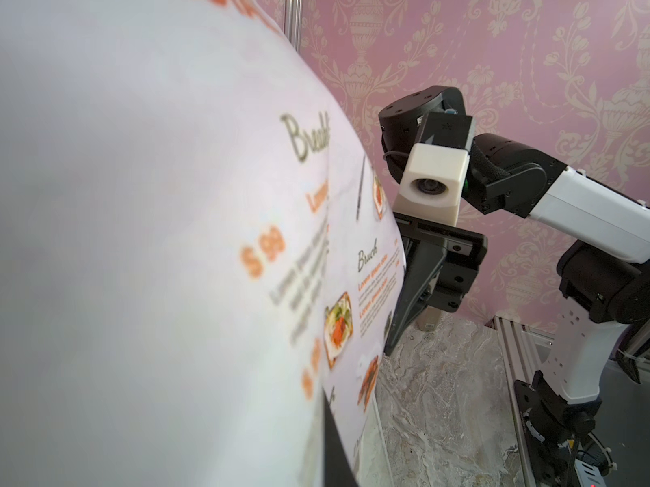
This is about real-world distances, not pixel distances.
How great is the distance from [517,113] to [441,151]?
2.135 feet

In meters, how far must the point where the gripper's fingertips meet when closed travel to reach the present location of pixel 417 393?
0.632

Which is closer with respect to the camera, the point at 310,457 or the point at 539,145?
the point at 310,457

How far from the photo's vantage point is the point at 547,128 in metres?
0.640

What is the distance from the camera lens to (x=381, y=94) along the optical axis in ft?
2.375

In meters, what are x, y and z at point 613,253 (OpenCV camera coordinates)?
(0.340, 0.010, 0.345)

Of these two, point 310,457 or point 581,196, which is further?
point 581,196

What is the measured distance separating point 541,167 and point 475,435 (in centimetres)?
53.3

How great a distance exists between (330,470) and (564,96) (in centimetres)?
81.8

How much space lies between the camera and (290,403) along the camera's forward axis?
6.6 cm

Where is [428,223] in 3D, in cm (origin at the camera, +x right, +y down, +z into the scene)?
(8.3, -1.5, 22.6)

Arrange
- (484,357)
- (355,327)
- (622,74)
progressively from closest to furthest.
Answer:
(355,327)
(622,74)
(484,357)

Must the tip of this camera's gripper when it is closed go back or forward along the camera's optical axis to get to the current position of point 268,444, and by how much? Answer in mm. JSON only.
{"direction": "back", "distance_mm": 37}

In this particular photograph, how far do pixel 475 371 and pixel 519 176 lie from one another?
1.923 ft

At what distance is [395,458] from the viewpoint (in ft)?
1.696

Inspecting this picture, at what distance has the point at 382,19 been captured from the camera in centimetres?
65.3

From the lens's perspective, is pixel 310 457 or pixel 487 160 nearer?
pixel 310 457

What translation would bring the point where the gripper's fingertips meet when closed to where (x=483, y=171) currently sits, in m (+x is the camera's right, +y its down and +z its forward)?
(0.156, -0.114, 0.173)

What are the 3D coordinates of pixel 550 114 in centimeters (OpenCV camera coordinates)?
(49.4, -26.6, 62.8)

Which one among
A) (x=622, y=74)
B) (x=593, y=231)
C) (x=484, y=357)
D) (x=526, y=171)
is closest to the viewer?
(x=526, y=171)

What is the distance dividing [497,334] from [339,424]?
2.801 ft

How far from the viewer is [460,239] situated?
0.223 m

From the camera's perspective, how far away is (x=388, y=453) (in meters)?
0.522

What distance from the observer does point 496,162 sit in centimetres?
27.4

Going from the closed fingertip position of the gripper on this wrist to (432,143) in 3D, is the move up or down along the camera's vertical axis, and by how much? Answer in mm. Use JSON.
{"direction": "up", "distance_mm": 104}

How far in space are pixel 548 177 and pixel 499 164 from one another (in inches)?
2.14

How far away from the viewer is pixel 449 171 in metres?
0.160
